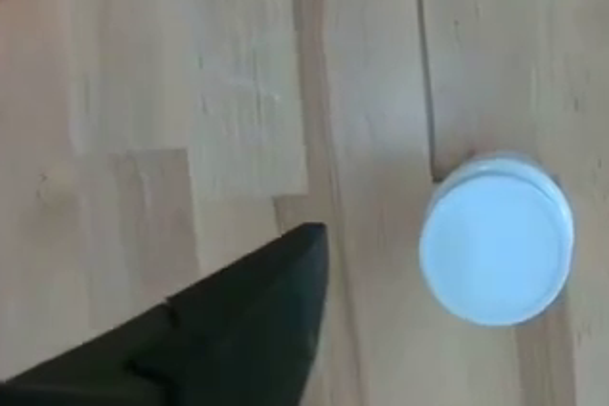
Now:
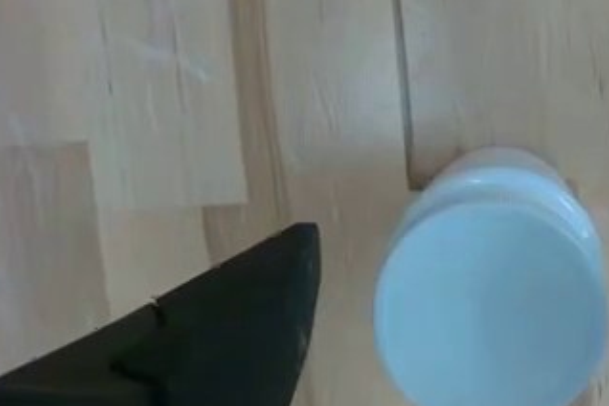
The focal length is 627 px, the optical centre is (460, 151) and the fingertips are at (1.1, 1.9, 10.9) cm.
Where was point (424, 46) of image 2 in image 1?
[443, 76]
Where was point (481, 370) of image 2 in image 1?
[493, 285]
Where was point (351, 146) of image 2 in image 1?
[388, 150]
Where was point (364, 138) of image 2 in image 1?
[398, 144]
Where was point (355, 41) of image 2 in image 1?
[391, 72]
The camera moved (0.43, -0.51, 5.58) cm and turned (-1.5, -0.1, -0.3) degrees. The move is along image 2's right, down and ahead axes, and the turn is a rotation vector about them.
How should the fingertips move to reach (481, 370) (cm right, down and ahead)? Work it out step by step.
In image 1: (493, 285)
Lens distortion: small
With the camera's turn undone = (493, 285) rotated by (1.5, 0.1, 0.3) degrees = (493, 268)
Disparity in y = 268 - 370 = -102 px
Pixels from centre = 268 - 151 = 117 px
Depth = (focal length × move down - pixels from centre × move ahead) / disparity = (627 × (-0.51) - 117 × 5.58) / (-102) = (-319.77 - 652.86) / (-102) = -972.63 / (-102) = 9.5 cm
Right of the camera = (x - centre x) × depth / focal length = (481 - 460) × 9.5 / 627 = 0.3 cm
Down from the camera = (y - centre y) × depth / focal length = (370 - 151) × 9.5 / 627 = 3.3 cm
From the fingertips = (right, down, depth) - fingertips = (0.3, 3.3, 9.5) - (1.1, 1.9, 10.9) = (-0.8, 1.4, -1.4) cm
Between the fingers? yes
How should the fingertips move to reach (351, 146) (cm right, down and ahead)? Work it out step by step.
In image 1: (388, 150)
Lens distortion: small
With the camera's turn undone = (388, 150) rotated by (1.5, 0.1, 0.3) degrees = (389, 133)
Disparity in x = 389 - 351 = 38 px
Pixels from centre = 389 - 460 = -71 px
Depth = (focal length × move right - pixels from centre × move ahead) / disparity = (627 × 0.43 - (-71) × 5.58) / 38 = (269.61 - (-396.18)) / 38 = 665.79 / 38 = 17.5 cm
Right of the camera = (x - centre x) × depth / focal length = (351 - 460) × 17.5 / 627 = -3.0 cm
Down from the camera = (y - centre y) × depth / focal length = (146 - 151) × 17.5 / 627 = -0.1 cm
From the fingertips = (right, down, depth) - fingertips = (-3.0, -0.1, 17.5) - (1.1, 1.9, 10.9) = (-4.1, -2.0, 6.6) cm
Between the fingers? no
